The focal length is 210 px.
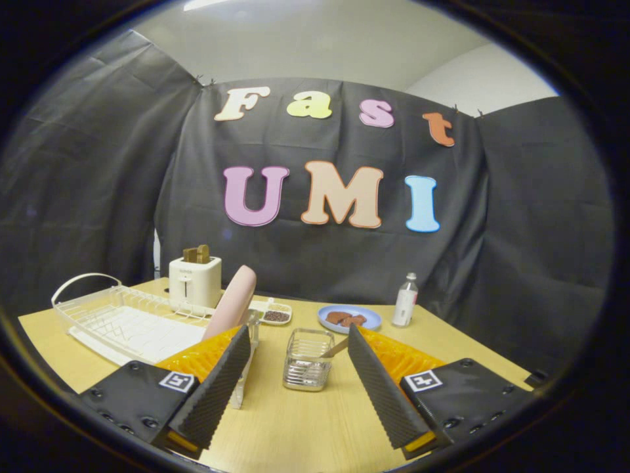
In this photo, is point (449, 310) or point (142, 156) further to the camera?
point (449, 310)

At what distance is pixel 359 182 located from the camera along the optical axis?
39.24 inches

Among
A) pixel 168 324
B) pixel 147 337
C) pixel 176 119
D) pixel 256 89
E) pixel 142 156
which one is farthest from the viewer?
pixel 256 89

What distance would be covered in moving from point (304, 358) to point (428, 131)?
1.384 meters

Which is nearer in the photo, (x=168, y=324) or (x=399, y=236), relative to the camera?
(x=168, y=324)

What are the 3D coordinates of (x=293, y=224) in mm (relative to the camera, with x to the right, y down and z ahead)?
(-100, -64, 975)

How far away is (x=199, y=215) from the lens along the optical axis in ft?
2.908

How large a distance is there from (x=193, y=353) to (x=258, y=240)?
0.897 m

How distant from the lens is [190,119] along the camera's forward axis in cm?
83.7

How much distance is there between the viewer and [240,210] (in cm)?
93.9

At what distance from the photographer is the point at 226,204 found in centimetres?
92.7

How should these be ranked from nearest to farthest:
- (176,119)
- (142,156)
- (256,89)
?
(142,156) < (176,119) < (256,89)

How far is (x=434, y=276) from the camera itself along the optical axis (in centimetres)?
95.5

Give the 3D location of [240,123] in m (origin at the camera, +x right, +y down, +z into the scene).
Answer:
(-0.376, -0.679, 0.919)

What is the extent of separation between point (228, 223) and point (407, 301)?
32.42 inches

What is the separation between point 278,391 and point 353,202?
2.983ft

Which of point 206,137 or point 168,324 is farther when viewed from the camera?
point 206,137

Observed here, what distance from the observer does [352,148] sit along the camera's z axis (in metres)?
0.987

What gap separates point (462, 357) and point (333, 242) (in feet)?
2.518

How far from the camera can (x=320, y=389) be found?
0.270 meters

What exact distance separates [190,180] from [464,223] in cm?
142.8

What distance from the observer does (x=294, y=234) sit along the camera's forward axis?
38.44 inches

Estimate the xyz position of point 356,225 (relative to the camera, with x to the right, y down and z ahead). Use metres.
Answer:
(0.193, -0.059, 0.997)
